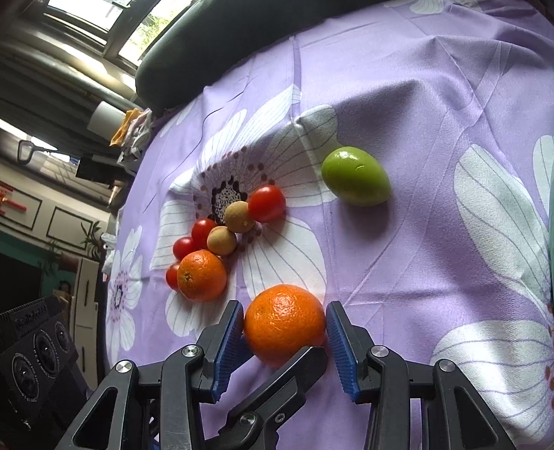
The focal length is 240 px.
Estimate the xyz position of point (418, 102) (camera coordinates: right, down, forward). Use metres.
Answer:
(0.087, -0.079, 0.113)

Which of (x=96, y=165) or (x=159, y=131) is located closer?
(x=159, y=131)

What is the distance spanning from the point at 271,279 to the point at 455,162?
0.138m

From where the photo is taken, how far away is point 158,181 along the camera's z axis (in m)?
0.375

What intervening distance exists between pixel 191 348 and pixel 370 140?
0.153 meters

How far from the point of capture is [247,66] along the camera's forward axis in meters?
0.363

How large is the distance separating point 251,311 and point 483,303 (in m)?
0.113

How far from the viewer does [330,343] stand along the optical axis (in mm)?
98

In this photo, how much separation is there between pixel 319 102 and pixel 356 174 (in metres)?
0.078

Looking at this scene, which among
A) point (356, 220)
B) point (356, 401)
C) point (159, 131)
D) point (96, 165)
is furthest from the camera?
point (96, 165)

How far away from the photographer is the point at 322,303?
0.437 feet

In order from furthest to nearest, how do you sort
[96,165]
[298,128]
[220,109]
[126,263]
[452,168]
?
[96,165] → [126,263] → [220,109] → [298,128] → [452,168]

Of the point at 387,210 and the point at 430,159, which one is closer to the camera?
the point at 430,159

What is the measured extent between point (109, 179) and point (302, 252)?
1446mm

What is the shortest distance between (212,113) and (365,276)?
30.2 cm

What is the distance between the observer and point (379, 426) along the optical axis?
0.129ft

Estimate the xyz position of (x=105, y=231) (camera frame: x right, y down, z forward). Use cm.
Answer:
(-172.3, 2.4, 191.3)

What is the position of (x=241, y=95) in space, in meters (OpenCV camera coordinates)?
(-0.053, -0.192, 0.310)

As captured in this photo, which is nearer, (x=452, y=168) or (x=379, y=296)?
(x=452, y=168)

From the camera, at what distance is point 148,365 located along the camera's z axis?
68 millimetres

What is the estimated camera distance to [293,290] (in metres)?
0.120

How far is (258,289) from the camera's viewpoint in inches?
6.59

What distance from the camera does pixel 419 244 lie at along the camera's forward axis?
0.106m
